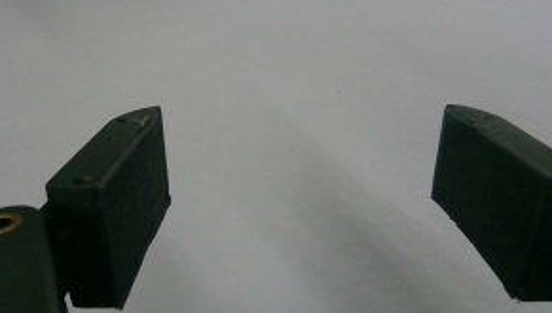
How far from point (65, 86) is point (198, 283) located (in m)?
0.131

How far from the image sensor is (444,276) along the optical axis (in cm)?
13.6

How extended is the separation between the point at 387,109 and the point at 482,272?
7.1cm

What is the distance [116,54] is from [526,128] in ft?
0.639

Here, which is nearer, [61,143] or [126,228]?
[126,228]

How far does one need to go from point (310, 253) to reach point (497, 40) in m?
0.124

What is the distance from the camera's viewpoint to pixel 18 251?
62mm

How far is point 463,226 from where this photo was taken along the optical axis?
0.095 meters

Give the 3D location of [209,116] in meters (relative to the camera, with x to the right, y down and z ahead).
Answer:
(-0.030, -0.018, 0.186)

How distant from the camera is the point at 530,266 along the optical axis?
7.6 centimetres

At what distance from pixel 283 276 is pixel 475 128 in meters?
0.084

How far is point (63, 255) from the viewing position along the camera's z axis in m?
0.073

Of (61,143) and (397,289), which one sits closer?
(397,289)

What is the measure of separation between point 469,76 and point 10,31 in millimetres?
255

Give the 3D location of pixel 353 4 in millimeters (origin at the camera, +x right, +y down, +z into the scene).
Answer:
(39, -76, 204)

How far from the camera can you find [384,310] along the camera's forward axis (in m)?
0.134

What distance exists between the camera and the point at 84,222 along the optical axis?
0.071 m

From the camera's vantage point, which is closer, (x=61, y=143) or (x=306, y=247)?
(x=306, y=247)

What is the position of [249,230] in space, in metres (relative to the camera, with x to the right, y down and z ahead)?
(-0.010, 0.028, 0.156)

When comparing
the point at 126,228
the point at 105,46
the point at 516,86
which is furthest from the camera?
the point at 105,46

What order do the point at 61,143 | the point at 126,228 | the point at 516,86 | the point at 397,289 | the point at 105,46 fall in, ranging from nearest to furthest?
the point at 126,228
the point at 397,289
the point at 516,86
the point at 61,143
the point at 105,46

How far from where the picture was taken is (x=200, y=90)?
19.4cm

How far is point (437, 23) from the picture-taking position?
0.621 feet
